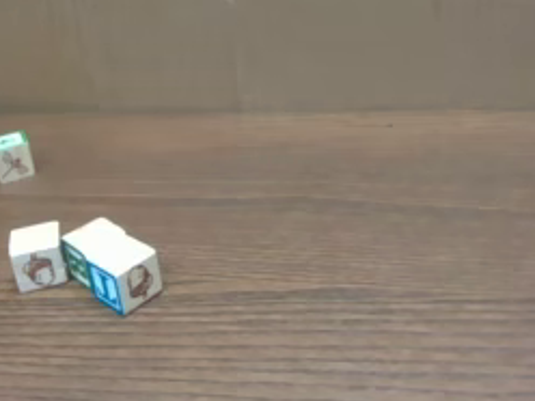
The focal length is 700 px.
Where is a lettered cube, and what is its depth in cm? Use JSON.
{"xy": [33, 242], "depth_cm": 43.3}
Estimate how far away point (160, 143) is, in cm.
61.2
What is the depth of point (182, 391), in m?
0.348
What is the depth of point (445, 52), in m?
0.589
